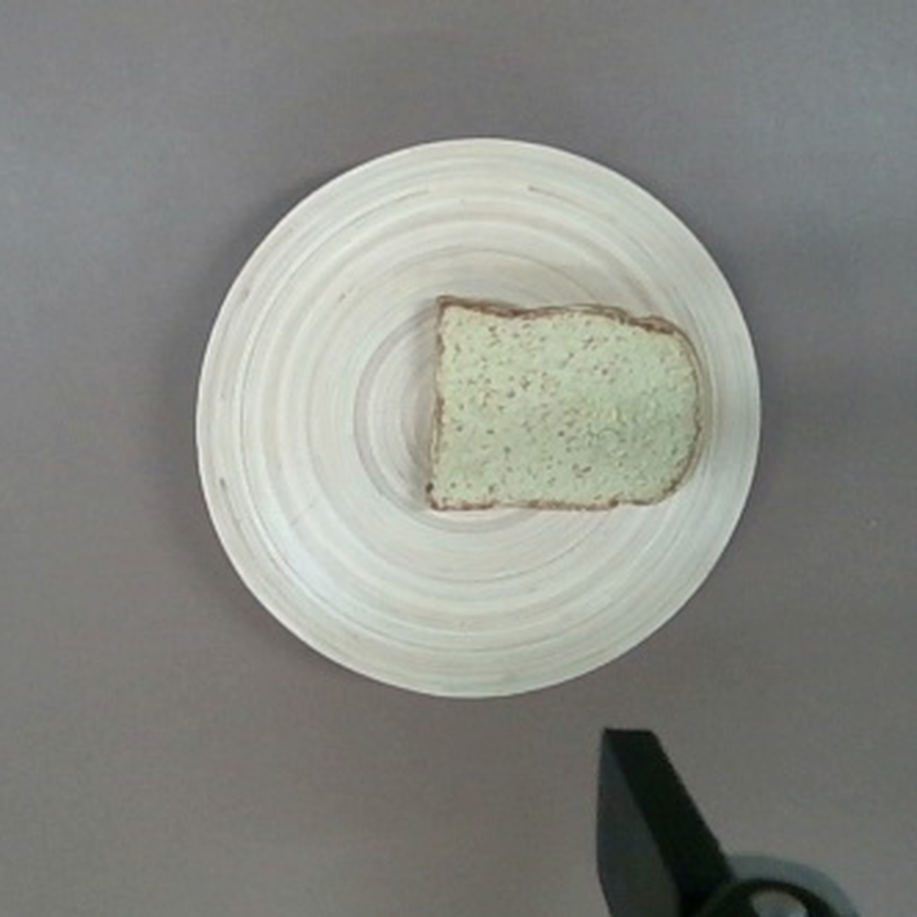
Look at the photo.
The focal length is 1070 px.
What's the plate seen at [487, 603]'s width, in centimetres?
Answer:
It measures about 30.0 centimetres.
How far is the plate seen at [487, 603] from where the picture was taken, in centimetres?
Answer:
Its depth is about 60.4 centimetres.
